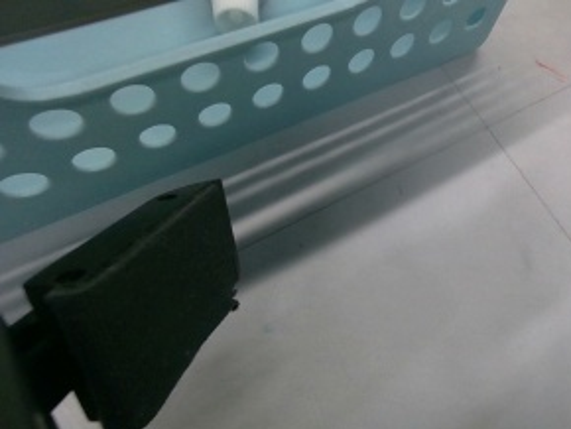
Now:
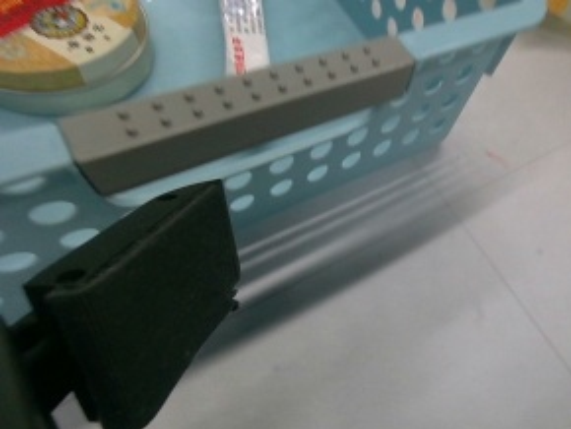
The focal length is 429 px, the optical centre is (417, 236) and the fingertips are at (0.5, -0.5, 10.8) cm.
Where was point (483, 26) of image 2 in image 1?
out of view
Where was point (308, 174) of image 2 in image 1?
[303, 77]
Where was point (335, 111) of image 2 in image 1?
out of view
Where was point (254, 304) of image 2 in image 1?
[246, 245]
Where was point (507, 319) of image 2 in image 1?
[561, 271]
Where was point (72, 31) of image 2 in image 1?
out of view
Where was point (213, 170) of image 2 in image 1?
[156, 54]
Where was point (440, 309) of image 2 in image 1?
[476, 258]
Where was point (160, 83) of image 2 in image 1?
out of view
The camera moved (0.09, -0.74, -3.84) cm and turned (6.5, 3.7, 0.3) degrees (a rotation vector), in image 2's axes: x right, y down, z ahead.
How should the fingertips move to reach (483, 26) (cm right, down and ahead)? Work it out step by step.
Same point in image 1: out of view, so can't triangulate
Depth by eye ≈ 13.1 cm
Right of the camera = (x − centre x) × depth / focal length = (483 − 417) × 13.1 / 429 = 2.0 cm
Down from the camera = (y − centre y) × depth / focal length = (26 − 236) × 13.1 / 429 = -6.4 cm
Offset = (right, down, depth) − fingertips = (2.0, -6.4, 13.1) − (0.5, -0.5, 10.8) = (1.5, -5.9, 2.3) cm
Between the fingers? no
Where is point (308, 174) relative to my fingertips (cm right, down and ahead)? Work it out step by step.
Same point in image 1: (303, 77)
Lens distortion: small
Corrected for the turn = (303, 77) rotated by (-6.5, -3.7, -0.3) degrees = (277, 129)
Shift in y = 129 − 174 = -45 px
Pixels from centre = 129 − 236 = -107 px
Depth = (focal length × move down − pixels from centre × move ahead) / shift = (429 × (-0.74) − (-107) × (-3.84)) / (-45) = (-317.46 − 410.88) / (-45) = -728.34 / (-45) = 16.2 cm
Right of the camera = (x − centre x) × depth / focal length = (308 − 417) × 16.2 / 429 = -4.1 cm
Down from the camera = (y − centre y) × depth / focal length = (174 − 236) × 16.2 / 429 = -2.3 cm
Offset = (right, down, depth) − fingertips = (-4.1, -2.3, 16.2) − (0.5, -0.5, 10.8) = (-4.6, -1.8, 5.4) cm
Between the fingers? no
